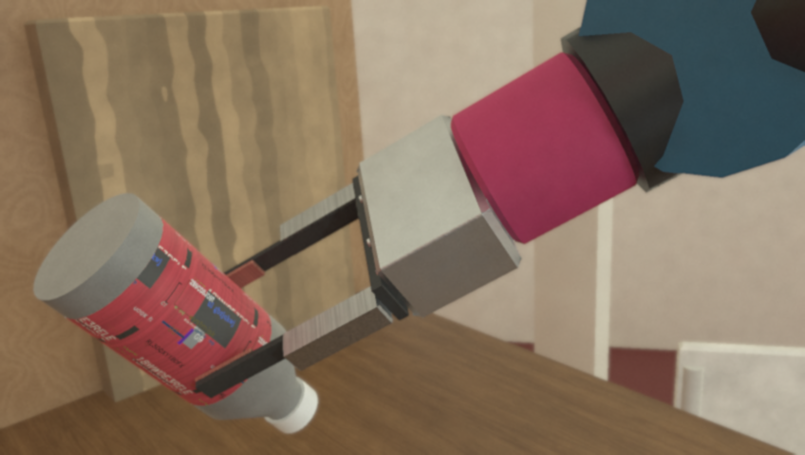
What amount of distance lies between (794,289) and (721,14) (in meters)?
2.666

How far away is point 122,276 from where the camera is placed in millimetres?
293

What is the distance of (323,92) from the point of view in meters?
0.991

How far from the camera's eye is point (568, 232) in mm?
1089

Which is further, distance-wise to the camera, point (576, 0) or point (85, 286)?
point (576, 0)

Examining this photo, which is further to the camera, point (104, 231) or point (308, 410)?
point (308, 410)

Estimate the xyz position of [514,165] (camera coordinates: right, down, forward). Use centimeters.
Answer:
(4.7, -2.6, 28.6)

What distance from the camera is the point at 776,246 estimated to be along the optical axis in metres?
2.506

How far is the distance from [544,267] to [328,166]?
40.1cm

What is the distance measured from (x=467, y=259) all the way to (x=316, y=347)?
7.8cm

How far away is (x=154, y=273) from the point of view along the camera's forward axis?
0.302 metres

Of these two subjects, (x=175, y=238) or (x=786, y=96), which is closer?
(x=786, y=96)

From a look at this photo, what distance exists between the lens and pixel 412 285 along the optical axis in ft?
0.982

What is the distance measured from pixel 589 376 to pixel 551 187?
62.7cm

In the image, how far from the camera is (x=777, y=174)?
243.0cm

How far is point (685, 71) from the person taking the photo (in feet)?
0.866

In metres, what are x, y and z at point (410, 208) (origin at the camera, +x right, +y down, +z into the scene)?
(0.004, -0.009, 0.307)
